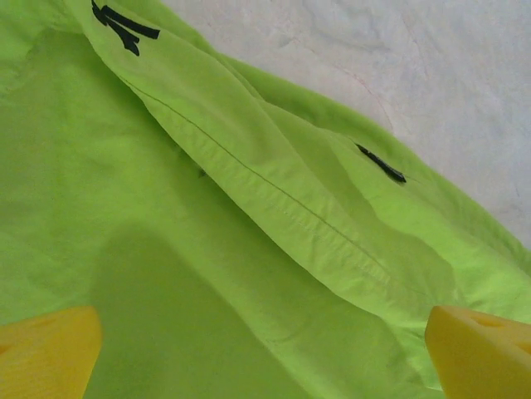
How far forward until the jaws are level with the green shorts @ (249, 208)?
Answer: 7 centimeters
